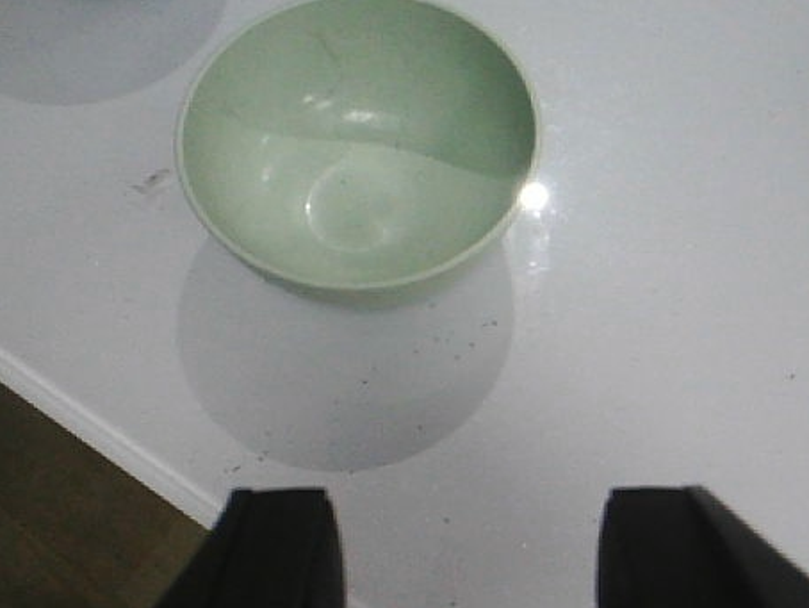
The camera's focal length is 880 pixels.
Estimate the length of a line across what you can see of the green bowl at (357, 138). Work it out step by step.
True size ≈ 12.8 cm
Edges: (179, 141), (535, 141)
Size in the image = 535 − 179 = 356 px
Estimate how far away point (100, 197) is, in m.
0.381
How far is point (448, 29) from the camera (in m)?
0.348
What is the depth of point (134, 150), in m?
0.391
